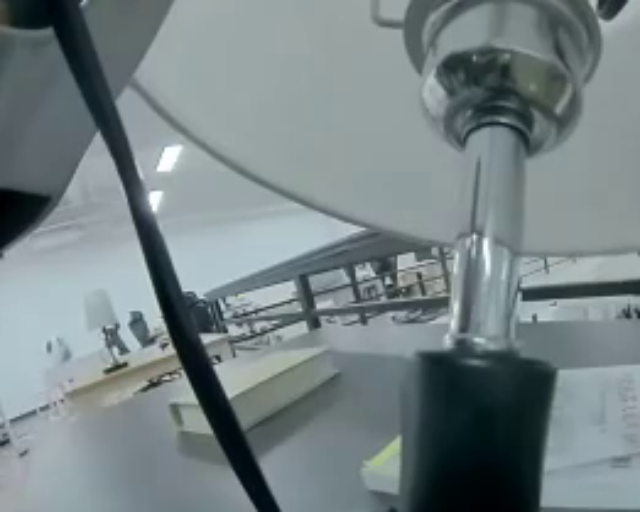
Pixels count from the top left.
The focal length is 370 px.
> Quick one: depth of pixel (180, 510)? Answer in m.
0.319 m.
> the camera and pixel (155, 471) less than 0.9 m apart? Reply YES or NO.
YES.
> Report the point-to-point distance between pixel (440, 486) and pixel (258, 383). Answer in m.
0.472 m.
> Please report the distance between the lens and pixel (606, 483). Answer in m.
0.139 m.
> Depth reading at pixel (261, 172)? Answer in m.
0.161 m.
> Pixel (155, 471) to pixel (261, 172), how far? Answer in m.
0.434 m.
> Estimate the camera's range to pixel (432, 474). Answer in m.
0.070 m.
